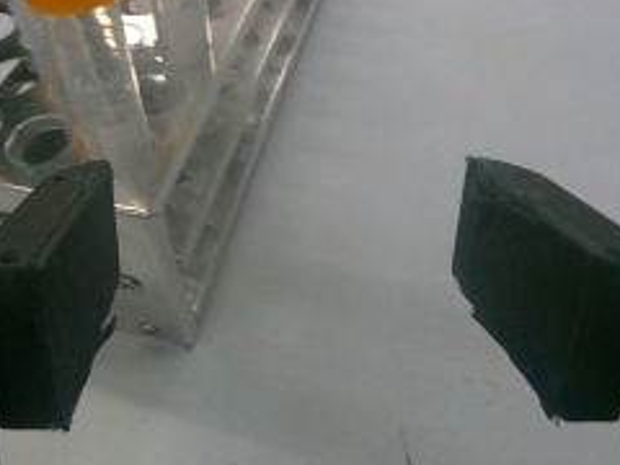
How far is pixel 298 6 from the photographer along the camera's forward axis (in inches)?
11.10

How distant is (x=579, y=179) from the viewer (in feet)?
0.775

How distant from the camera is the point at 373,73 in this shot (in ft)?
0.910

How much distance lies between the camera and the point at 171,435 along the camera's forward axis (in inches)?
6.76

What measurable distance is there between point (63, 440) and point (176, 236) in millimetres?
74

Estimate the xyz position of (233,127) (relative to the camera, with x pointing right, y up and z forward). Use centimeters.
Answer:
(-2.7, 3.7, 19.5)

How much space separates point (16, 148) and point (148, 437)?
9.5cm

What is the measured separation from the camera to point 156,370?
7.24 inches

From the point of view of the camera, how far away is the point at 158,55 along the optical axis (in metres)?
0.165

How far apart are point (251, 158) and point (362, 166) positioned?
4.9cm

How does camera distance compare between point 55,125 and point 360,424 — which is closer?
point 55,125

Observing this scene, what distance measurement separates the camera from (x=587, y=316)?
7.8cm

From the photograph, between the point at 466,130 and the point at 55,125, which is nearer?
the point at 55,125

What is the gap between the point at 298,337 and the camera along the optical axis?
7.59 inches

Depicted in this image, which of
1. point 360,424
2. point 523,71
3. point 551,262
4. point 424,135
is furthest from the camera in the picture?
point 523,71

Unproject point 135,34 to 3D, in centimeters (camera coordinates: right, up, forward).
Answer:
(-5.6, 6.3, 17.1)

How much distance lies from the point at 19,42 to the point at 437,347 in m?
0.169

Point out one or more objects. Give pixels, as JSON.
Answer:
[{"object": "metal tube rack", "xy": [89, 151]}]
